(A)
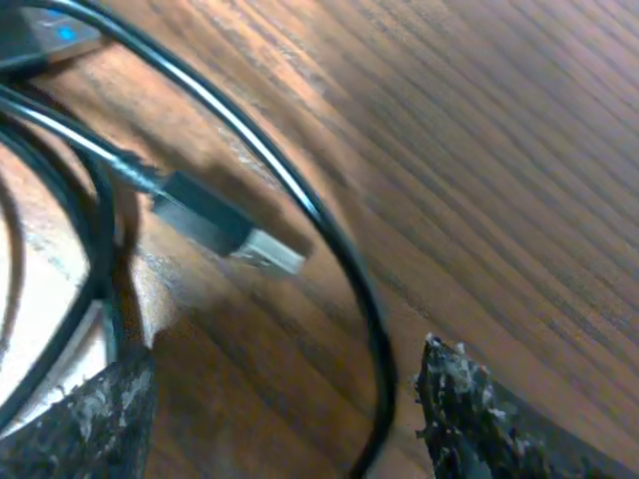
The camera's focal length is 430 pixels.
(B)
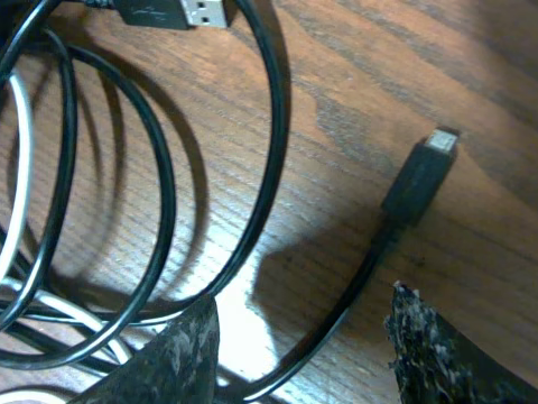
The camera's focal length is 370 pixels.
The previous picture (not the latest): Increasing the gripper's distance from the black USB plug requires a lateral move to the right.
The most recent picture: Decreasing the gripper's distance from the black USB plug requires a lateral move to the right.
